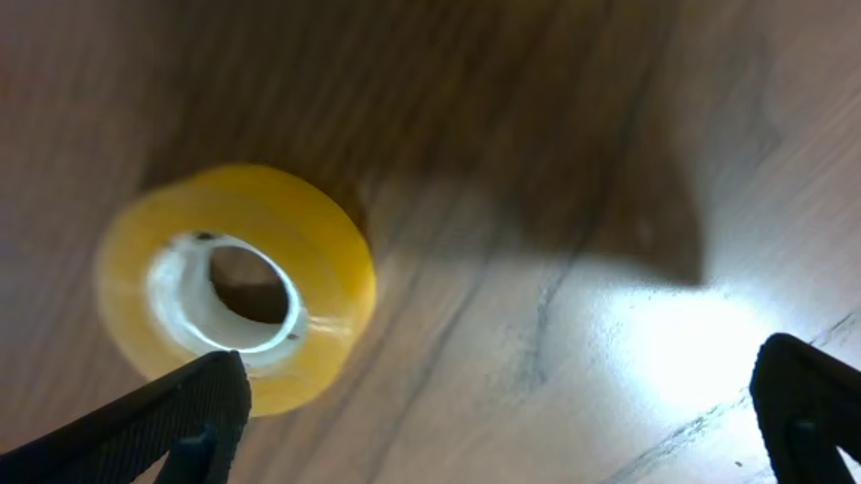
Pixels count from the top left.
Aligning the fingers with the tape roll, as seen in the wrist camera, takes a vertical move of 3.1 centimeters up.
Measured sideways from the fingers, the position of the tape roll is 4.7 centimeters to the left.
